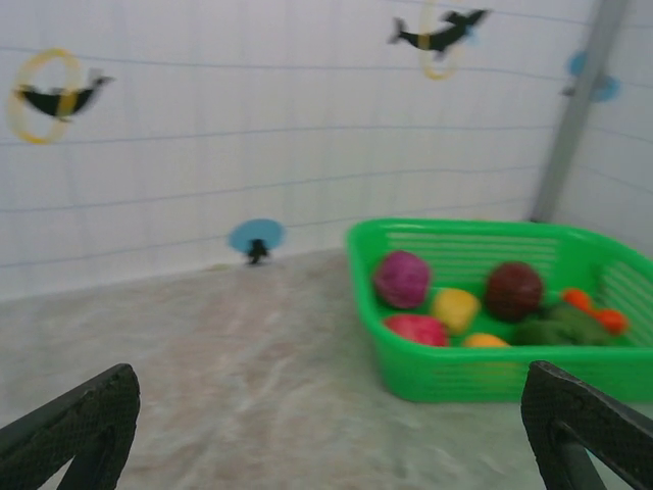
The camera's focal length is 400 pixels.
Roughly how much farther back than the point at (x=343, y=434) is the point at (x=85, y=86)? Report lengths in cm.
The depth gap between the point at (x=343, y=434) and the farther point at (x=85, y=86) is 9.4 cm.
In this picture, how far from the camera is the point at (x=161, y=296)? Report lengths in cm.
The point at (x=161, y=296) appears at a camera distance of 52.3 cm.
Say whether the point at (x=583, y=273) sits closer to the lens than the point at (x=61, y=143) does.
no
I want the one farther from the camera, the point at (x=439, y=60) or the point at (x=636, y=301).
Of the point at (x=439, y=60) and the point at (x=636, y=301), the camera is farther from the point at (x=439, y=60).
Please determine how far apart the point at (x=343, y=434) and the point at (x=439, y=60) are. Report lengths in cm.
The vector from the point at (x=343, y=434) to the point at (x=439, y=60) has a length of 55.9 cm.
